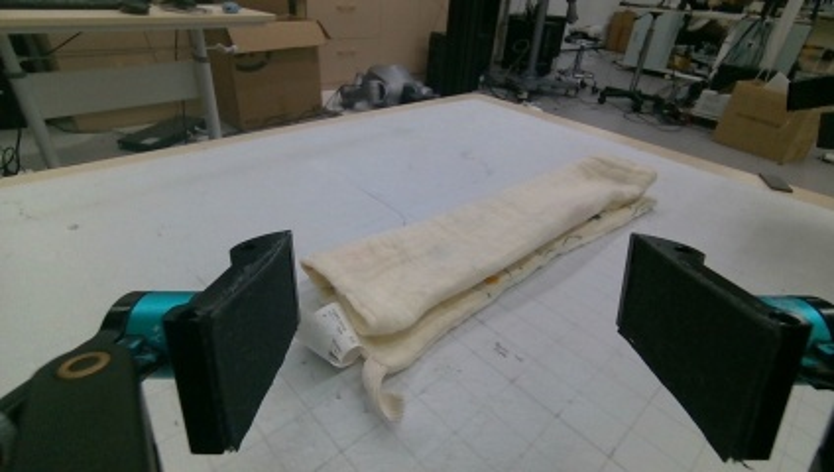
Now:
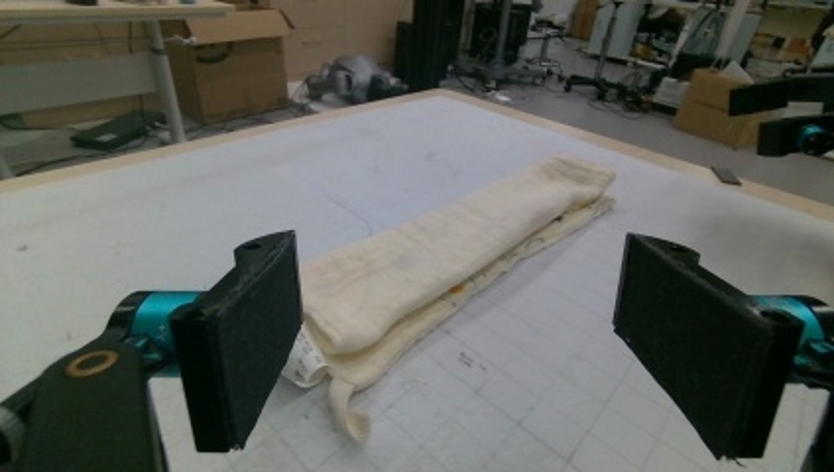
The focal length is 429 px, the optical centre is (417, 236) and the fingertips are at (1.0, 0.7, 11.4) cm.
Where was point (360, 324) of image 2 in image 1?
[394, 308]
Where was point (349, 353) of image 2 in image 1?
[382, 335]
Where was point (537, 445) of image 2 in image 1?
[577, 438]
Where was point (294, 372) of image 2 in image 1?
[327, 352]
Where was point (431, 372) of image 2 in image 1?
[465, 360]
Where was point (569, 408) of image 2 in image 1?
[610, 403]
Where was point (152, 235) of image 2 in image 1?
[192, 218]
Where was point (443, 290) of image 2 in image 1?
[478, 279]
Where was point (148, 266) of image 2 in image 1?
[188, 247]
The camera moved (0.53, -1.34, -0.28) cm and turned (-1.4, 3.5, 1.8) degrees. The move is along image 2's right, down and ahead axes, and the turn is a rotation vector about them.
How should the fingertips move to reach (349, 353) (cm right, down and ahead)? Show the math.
Match in image 1: (382, 335)
Lens distortion: small
Without the rotation = (382, 335) rotated by (1.4, -3.5, -1.8) degrees = (359, 326)
Shift in y = 326 - 353 = -27 px
Pixels from centre = 326 - 236 = 90 px
Depth = (focal length * move down - pixels from centre * move ahead) / shift = (429 * (-1.34) - 90 * (-0.28)) / (-27) = (-574.86 - (-25.2)) / (-27) = -549.66 / (-27) = 20.4 cm
Right of the camera = (x - centre x) * depth / focal length = (349 - 417) * 20.4 / 429 = -3.2 cm
Down from the camera = (y - centre y) * depth / focal length = (353 - 236) * 20.4 / 429 = 5.6 cm
Offset = (right, down, depth) - fingertips = (-3.2, 5.6, 20.4) - (1.0, 0.7, 11.4) = (-4.2, 4.9, 9.0) cm
Would closing now pinch that exact spot? no
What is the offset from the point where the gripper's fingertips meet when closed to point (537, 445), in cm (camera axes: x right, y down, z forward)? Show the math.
Match in image 1: (577, 438)
Lens distortion: small
Without the rotation = (577, 438) rotated by (1.4, -3.5, -1.8) degrees = (552, 417)
Shift in y = 417 - 445 = -28 px
Pixels from centre = 417 - 236 = 181 px
Depth = (focal length * move down - pixels from centre * move ahead) / shift = (429 * (-1.34) - 181 * (-0.28)) / (-28) = (-574.86 - (-50.68)) / (-28) = -524.18 / (-28) = 18.7 cm
Right of the camera = (x - centre x) * depth / focal length = (537 - 417) * 18.7 / 429 = 5.2 cm
Down from the camera = (y - centre y) * depth / focal length = (445 - 236) * 18.7 / 429 = 9.1 cm
Offset = (right, down, depth) - fingertips = (5.2, 9.1, 18.7) - (1.0, 0.7, 11.4) = (4.2, 8.4, 7.3) cm
Would closing now pinch that exact spot? no
